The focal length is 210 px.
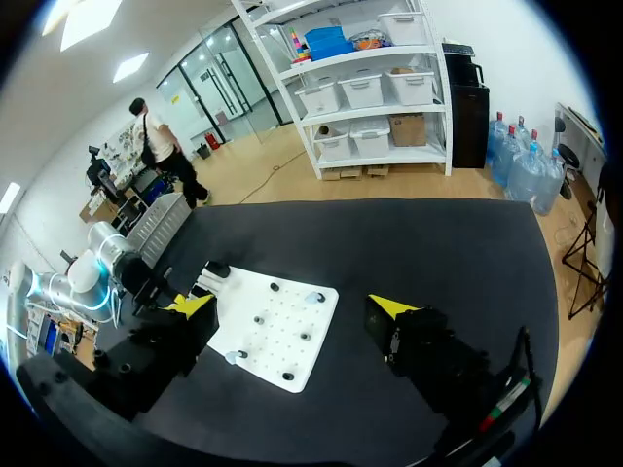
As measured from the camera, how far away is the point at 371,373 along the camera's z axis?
0.191 m

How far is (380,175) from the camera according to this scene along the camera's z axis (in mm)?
1566

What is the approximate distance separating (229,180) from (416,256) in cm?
266.9

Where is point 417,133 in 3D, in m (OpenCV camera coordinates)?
(0.920, -0.728, 1.295)

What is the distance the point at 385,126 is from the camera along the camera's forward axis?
4.298 feet

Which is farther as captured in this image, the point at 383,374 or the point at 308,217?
the point at 308,217

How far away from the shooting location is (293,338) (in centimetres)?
25.4

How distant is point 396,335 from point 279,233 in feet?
1.163

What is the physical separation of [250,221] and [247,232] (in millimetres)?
34

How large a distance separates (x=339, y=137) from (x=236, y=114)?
3041 millimetres

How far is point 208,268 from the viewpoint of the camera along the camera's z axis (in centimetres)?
37.8

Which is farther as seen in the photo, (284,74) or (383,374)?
(284,74)

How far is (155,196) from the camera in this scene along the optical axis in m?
3.108

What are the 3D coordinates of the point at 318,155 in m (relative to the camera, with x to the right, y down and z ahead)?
(0.181, -0.660, 1.807)

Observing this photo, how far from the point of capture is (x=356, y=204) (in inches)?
15.31

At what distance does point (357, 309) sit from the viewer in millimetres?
256

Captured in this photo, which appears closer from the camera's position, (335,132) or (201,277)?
(201,277)

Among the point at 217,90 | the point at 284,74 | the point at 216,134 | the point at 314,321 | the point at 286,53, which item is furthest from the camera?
the point at 216,134

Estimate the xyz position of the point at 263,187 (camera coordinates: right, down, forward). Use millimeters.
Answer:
(-376, -419, 2126)

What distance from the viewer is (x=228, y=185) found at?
2514 mm

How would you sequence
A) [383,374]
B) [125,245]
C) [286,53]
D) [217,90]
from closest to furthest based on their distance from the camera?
[383,374]
[125,245]
[286,53]
[217,90]

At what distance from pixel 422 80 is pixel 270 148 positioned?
7.591ft

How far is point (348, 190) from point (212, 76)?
3.521 metres
